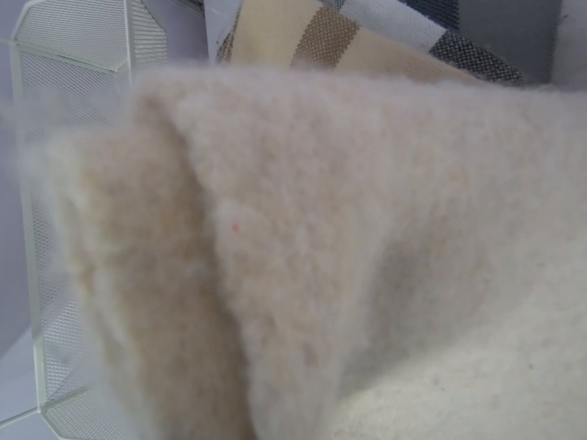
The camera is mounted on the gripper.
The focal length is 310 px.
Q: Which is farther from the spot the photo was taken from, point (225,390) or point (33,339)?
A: point (33,339)
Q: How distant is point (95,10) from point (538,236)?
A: ~299 millimetres
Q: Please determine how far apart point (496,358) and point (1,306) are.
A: ~365 millimetres
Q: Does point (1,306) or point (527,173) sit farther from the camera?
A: point (1,306)
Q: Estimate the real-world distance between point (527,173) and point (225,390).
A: ~90 millimetres
